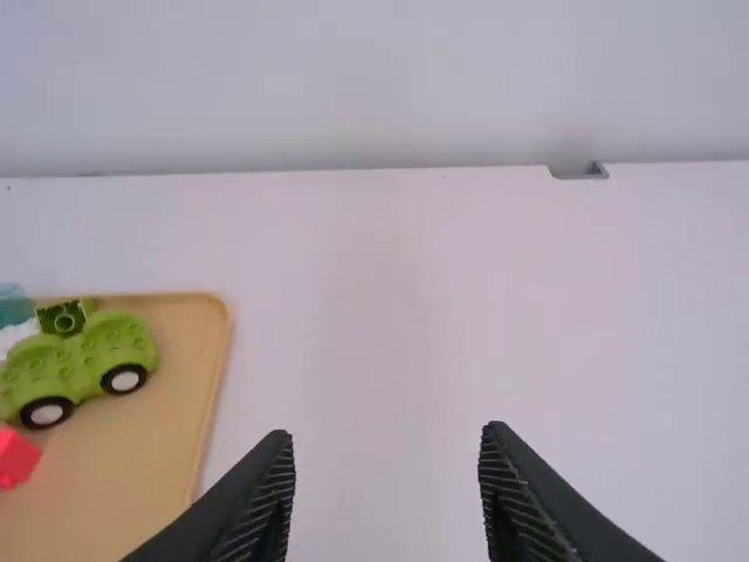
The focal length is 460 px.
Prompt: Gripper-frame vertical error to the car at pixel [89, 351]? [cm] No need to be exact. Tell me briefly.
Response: It's 11 cm down in the gripper's frame.

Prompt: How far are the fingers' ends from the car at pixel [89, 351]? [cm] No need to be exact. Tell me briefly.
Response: 31 cm from the fingertips.

